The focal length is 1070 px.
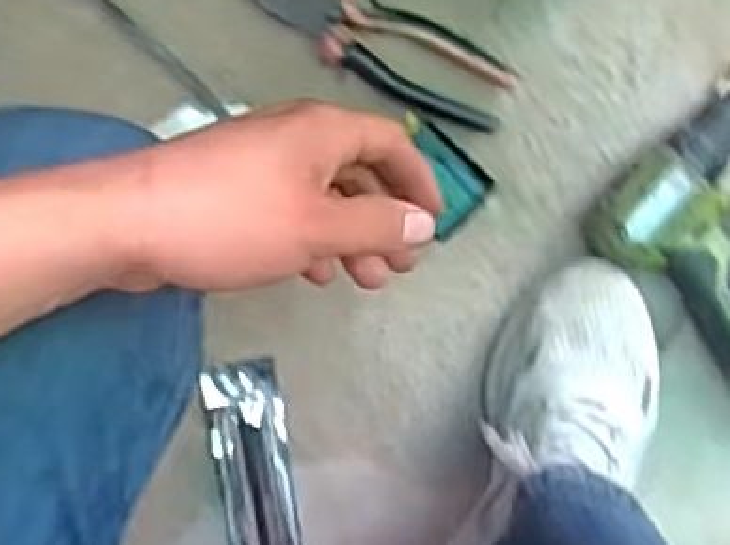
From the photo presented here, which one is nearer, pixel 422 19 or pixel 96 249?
pixel 96 249

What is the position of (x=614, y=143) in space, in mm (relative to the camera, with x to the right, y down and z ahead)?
(168, -86, 704)

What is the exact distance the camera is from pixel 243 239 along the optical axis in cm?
37.8

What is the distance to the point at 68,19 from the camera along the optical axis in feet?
2.240

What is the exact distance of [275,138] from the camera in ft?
1.266

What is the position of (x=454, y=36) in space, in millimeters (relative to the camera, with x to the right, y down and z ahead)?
(58, -155, 691)

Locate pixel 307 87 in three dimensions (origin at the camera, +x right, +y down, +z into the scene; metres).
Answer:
(-0.037, -0.120, 0.692)

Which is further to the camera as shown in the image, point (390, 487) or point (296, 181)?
point (390, 487)

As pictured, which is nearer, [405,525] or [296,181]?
[296,181]

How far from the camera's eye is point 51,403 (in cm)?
44.1

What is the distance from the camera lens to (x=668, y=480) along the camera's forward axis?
72.2cm

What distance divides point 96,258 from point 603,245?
16.17 inches

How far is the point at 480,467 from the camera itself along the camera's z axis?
0.723m

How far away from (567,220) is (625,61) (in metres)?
0.117

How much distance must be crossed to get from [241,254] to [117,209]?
45 mm

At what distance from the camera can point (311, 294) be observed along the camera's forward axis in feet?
2.342

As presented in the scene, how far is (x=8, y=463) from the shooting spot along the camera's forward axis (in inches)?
17.19

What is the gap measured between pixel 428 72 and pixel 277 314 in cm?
18.6

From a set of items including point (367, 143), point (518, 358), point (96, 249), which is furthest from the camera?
point (518, 358)

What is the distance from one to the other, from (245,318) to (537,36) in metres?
0.268

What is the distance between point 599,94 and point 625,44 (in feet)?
0.129

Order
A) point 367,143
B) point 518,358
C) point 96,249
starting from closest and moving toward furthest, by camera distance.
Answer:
point 96,249, point 367,143, point 518,358

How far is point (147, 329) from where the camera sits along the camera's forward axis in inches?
18.36
